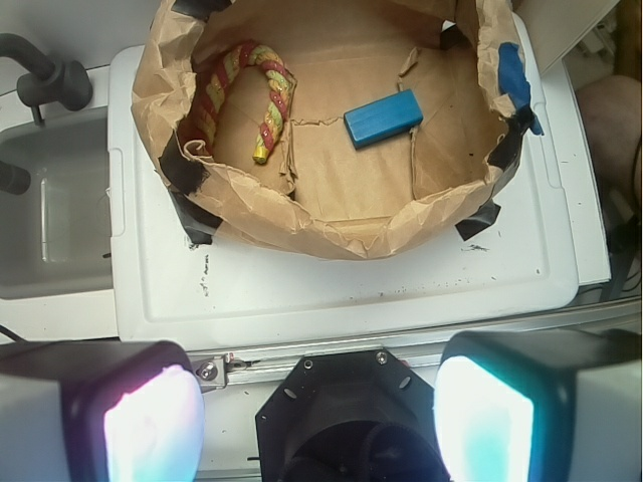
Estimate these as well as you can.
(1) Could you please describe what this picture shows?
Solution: A robot gripper's view looks down at a brown paper bag holding a blue block and a red and yellow twisted cane-shaped object, set on a white surface beside a grey sink.
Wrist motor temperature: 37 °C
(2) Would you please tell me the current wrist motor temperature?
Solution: The wrist motor temperature is 37 °C.
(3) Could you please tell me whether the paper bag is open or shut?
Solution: The paper bag is open.
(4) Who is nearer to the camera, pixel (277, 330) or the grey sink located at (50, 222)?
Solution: pixel (277, 330)
